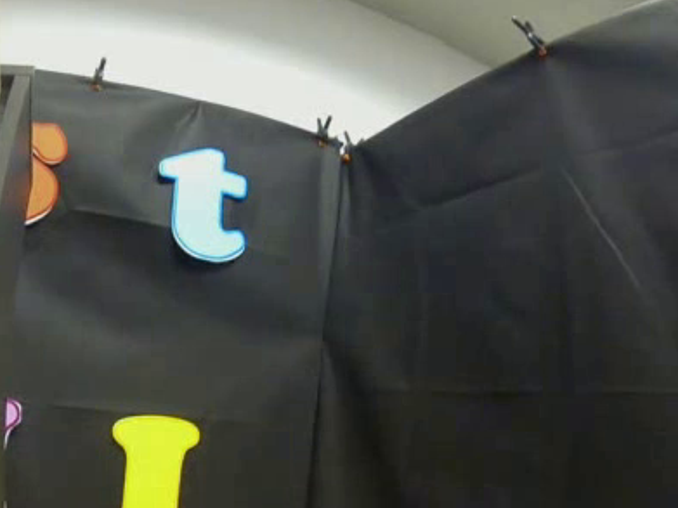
How far from the camera would you say pixel (240, 406) is?
Options: 51.8 cm | 107.0 cm | 74.4 cm | 36.0 cm
107.0 cm
What's the camera's distance to pixel (217, 342)?
Options: 68.2 cm | 107.7 cm
107.7 cm
Give me the range from the camera to pixel (307, 351).
Options: 177.7 cm | 120.2 cm | 262.8 cm
120.2 cm
What's the spatial distance between pixel (347, 342) and pixel (307, 351)?
Options: 2.1 cm | 4.6 cm | 10.2 cm | 22.3 cm
10.2 cm
What distance separates pixel (240, 406) from pixel (410, 198)?
Options: 59.3 cm | 19.2 cm | 104.3 cm | 33.7 cm
59.3 cm
Work out how far pixel (602, 323) is from the camera's viewpoint.
Options: 69.9 cm | 332.6 cm | 725.4 cm | 152.5 cm
69.9 cm
